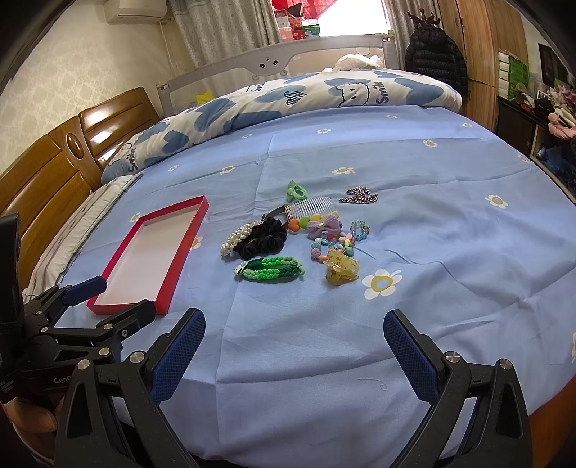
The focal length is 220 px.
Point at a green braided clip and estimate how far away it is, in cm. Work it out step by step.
Location: (274, 267)
Opposite edges: (234, 271), (302, 266)
Size in the image = sqrt((302 - 234)^2 + (271 - 266)^2) = 68 px
Real size: about 8.8 cm
Depth = focal length * real size / size in the image = 220 * 8.8 / 68 = 28.5 cm
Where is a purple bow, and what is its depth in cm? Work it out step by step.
Location: (331, 225)
Opposite edges: (307, 232), (338, 223)
Size in the image = sqrt((338 - 307)^2 + (232 - 223)^2) = 32 px
Real size: about 4.7 cm
Depth = focal length * real size / size in the image = 220 * 4.7 / 32 = 32.3 cm
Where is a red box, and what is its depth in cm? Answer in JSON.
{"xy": [144, 267], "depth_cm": 36.1}
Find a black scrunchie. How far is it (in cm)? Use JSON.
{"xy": [266, 238], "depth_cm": 31.3}
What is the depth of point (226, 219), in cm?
41.5
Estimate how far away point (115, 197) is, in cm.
70.9
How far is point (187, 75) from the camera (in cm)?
122.1
